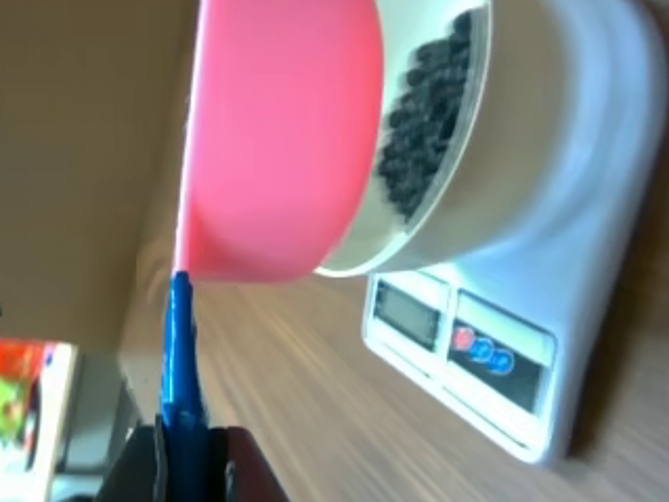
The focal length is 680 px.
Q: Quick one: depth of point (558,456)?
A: Maybe 326 mm.
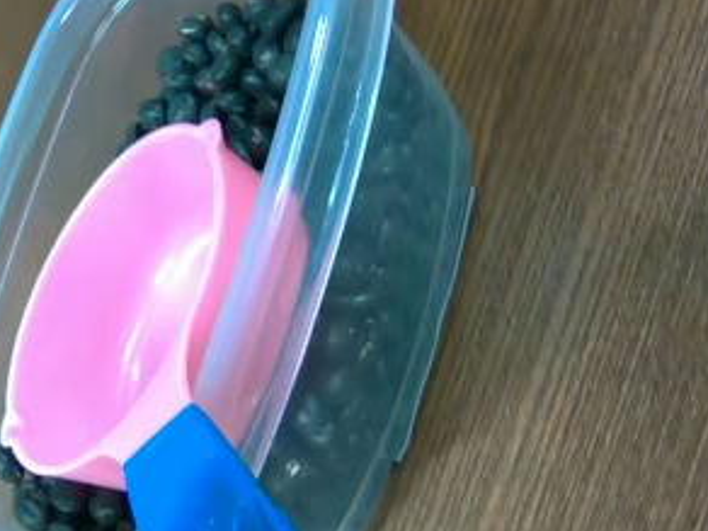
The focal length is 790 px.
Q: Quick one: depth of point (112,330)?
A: Maybe 179 mm.
